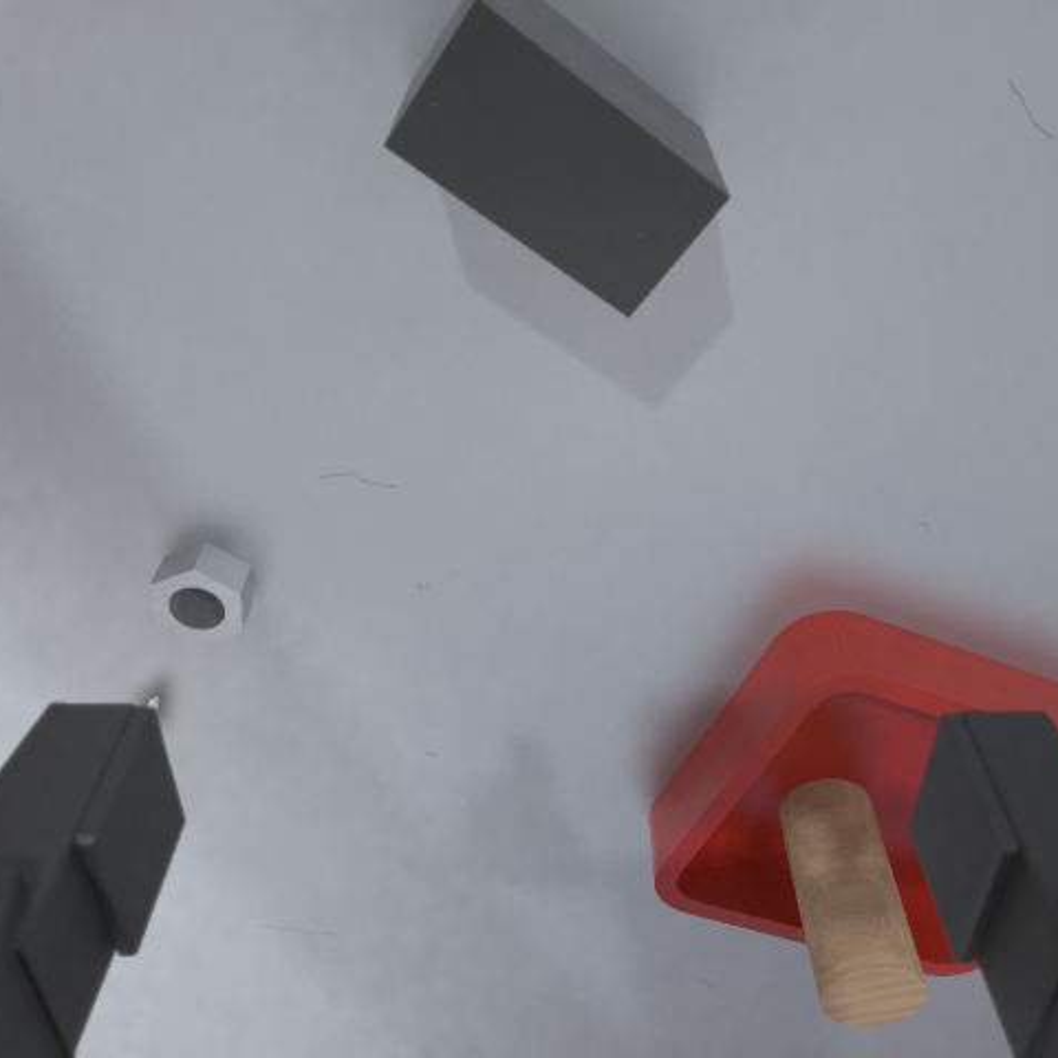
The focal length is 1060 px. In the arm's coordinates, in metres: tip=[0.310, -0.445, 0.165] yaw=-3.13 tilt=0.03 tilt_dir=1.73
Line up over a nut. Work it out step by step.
Nut: pixel (195, 609)
Spot straight below the gripper: (548, 218)
Error right in the image: about -0.105 m
Error up in the image: about -0.119 m
Image right, in the arm's axes = (cos(yaw), sin(yaw)) = (cos(-3.13), sin(-3.13)) = (-1.000, -0.012)
Image up, in the arm's axes = (-sin(yaw), cos(yaw)) = (0.012, -1.000)
Move = error right * image right + error up * image up = -0.105 * (-1.000, -0.012) + (-0.119) * (0.012, -1.000) = (0.104, 0.120) m
Target = tip + move = (0.310, -0.445) + (0.104, 0.120) = (0.414, -0.325) m
Length of the move = sqrt(0.104^2 + 0.120^2) = 0.159 m
Lined up before the move (within 0.02 m)? 0.159 >= 0.02, so no
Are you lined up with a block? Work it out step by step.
Block: pixel (558, 146)
Spot straight below the gripper: (548, 218)
Error right in the image: about 0.002 m
Error up in the image: about 0.031 m
Image right, in the arm's axes = (cos(yaw), sin(yaw)) = (cos(-3.13), sin(-3.13)) = (-1.000, -0.012)
Image up, in the arm's axes = (-sin(yaw), cos(yaw)) = (0.012, -1.000)
Move = error right * image right + error up * image up = 0.002 * (-1.000, -0.012) + 0.031 * (0.012, -1.000) = (-0.002, -0.031) m
Target = tip + move = (0.310, -0.445) + (-0.002, -0.031) = (0.308, -0.476) m
Length of the move = sqrt((-0.002)^2 + (-0.031)^2) = 0.031 m
Lined up (within 0.02 m)? 0.031 >= 0.02, so no
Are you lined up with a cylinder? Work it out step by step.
Cylinder: pixel (849, 907)
Spot straight below the gripper: (548, 218)
Error right in the image: about 0.095 m
Error up in the image: about -0.197 m
Image right, in the arm's axes = (cos(yaw), sin(yaw)) = (cos(-3.13), sin(-3.13)) = (-1.000, -0.012)
Image up, in the arm's axes = (-sin(yaw), cos(yaw)) = (0.012, -1.000)
Move = error right * image right + error up * image up = 0.095 * (-1.000, -0.012) + (-0.197) * (0.012, -1.000) = (-0.097, 0.196) m
Target = tip + move = (0.310, -0.445) + (-0.097, 0.196) = (0.213, -0.249) m
Length of the move = sqrt((-0.097)^2 + 0.196^2) = 0.219 m
Lined up (within 0.02 m)? 0.219 >= 0.02, so no
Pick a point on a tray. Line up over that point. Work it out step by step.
Tray: pixel (860, 757)
Spot straight below the gripper: (548, 218)
Error right in the image: about 0.108 m
Error up in the image: about -0.186 m
Image right, in the arm's axes = (cos(yaw), sin(yaw)) = (cos(-3.13), sin(-3.13)) = (-1.000, -0.012)
Image up, in the arm's axes = (-sin(yaw), cos(yaw)) = (0.012, -1.000)
Move = error right * image right + error up * image up = 0.108 * (-1.000, -0.012) + (-0.186) * (0.012, -1.000) = (-0.110, 0.185) m
Target = tip + move = (0.310, -0.445) + (-0.110, 0.185) = (0.200, -0.260) m
Length of the move = sqrt((-0.110)^2 + 0.185^2) = 0.215 m
Lined up before the move (within 0.02 m)? 0.215 >= 0.02, so no
